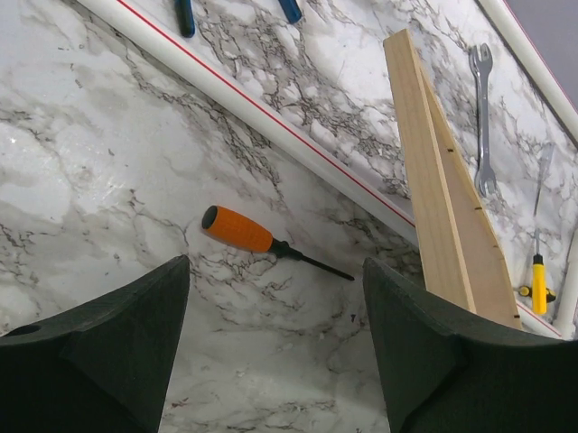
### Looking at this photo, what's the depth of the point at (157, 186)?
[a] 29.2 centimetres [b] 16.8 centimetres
[a] 29.2 centimetres

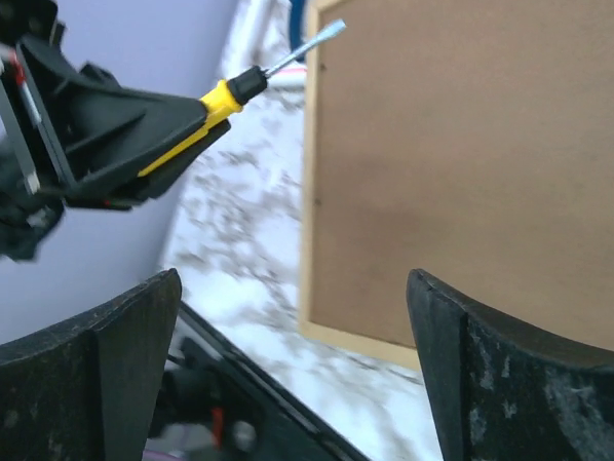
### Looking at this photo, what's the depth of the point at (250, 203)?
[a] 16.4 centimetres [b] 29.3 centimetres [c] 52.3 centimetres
[c] 52.3 centimetres

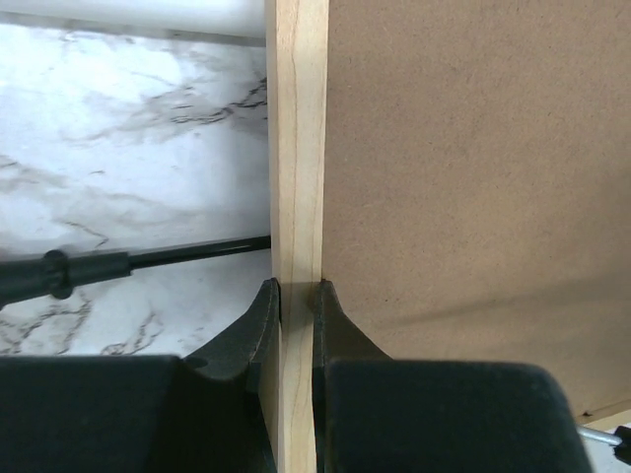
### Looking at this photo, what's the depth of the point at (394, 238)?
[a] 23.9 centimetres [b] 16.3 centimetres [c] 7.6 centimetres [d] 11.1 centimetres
[b] 16.3 centimetres

